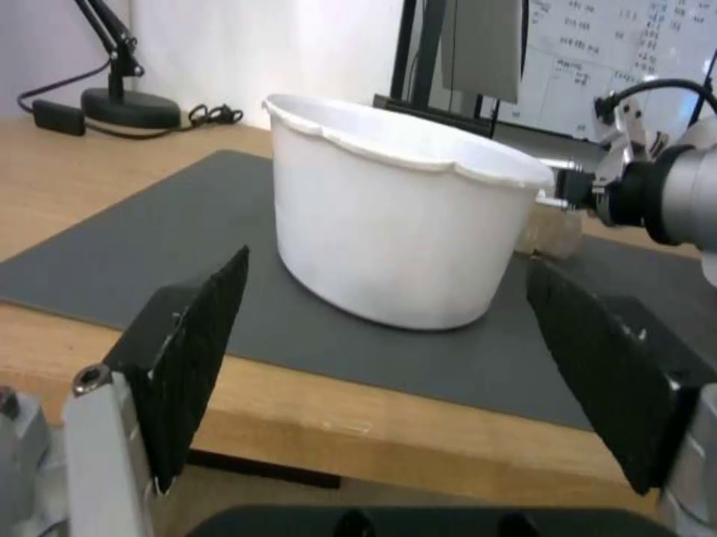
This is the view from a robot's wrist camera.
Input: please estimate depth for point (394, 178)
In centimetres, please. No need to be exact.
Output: 21 cm
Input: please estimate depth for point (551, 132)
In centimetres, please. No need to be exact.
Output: 276 cm
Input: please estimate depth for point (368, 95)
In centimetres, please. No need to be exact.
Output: 77 cm
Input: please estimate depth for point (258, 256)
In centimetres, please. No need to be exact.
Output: 31 cm
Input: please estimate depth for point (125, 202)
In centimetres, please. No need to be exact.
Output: 34 cm
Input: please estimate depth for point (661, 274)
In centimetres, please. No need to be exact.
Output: 49 cm
